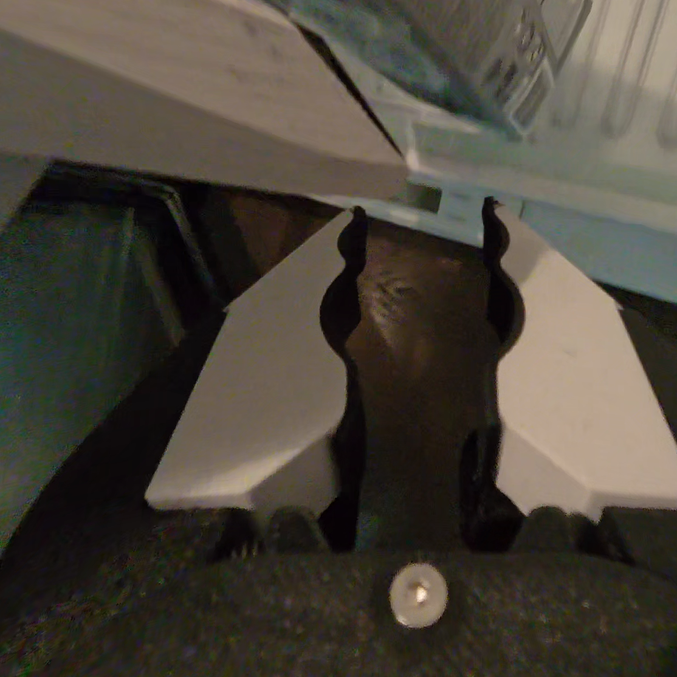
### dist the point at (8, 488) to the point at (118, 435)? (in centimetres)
Roughly 46.3 cm in a straight line.

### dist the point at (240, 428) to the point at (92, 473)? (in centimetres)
Roughly 1.9 cm in a straight line.

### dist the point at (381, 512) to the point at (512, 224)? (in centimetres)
Roughly 57.2 cm in a straight line.

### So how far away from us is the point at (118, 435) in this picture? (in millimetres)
Its depth is about 79 mm.

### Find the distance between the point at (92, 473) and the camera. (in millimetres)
I'd say 75 mm.

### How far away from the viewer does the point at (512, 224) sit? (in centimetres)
11.0 cm from the camera.

